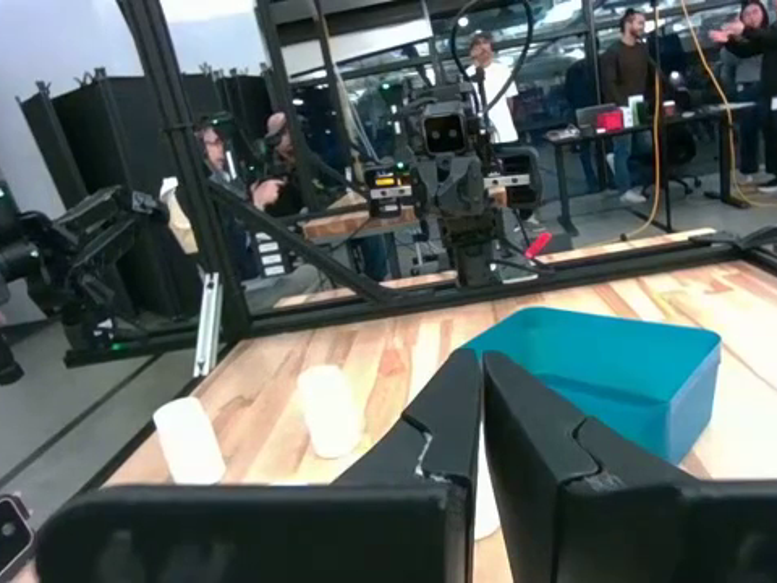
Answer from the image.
(1) Operator check: the blue basket at 630,366 left or right of TCP?
Solution: right
(2) Would the hand remain short of the blue basket at 630,366 following a 14 cm forward move along its axis? Answer yes or no.
Solution: yes
